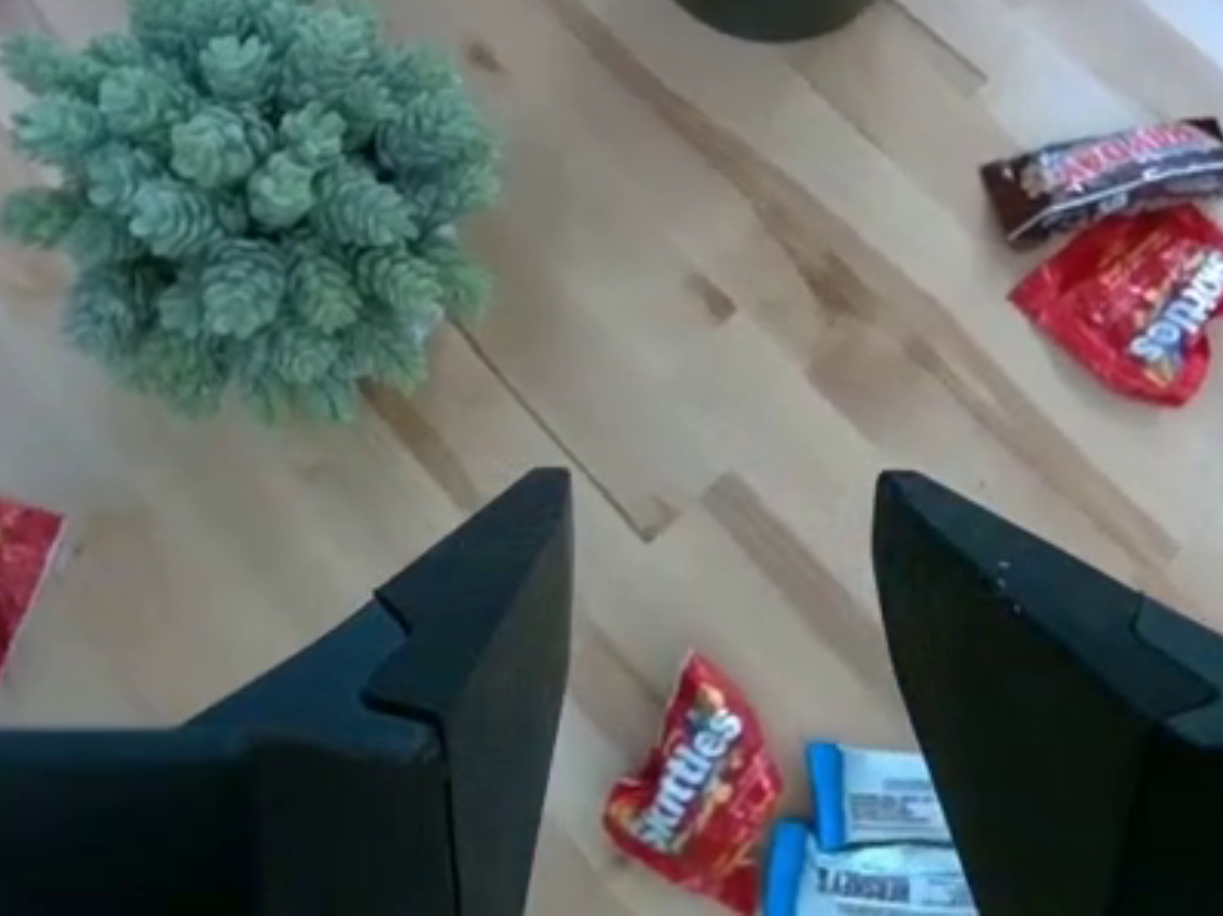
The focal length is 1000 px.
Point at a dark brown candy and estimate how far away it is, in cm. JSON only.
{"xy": [1073, 182], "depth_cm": 37.7}
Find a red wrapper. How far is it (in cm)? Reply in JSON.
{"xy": [1147, 272], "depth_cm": 37.8}
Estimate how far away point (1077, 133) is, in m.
0.405
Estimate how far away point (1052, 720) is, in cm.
6.9
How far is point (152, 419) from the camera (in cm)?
38.8
